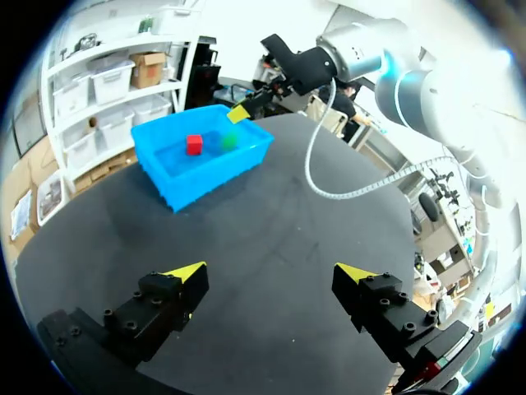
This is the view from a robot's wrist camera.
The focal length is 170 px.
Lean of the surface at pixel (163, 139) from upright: 4 deg
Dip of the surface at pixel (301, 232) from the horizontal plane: 0 deg
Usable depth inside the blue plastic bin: 69 mm
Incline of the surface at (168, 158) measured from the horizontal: 2 deg
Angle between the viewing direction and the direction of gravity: 45 deg
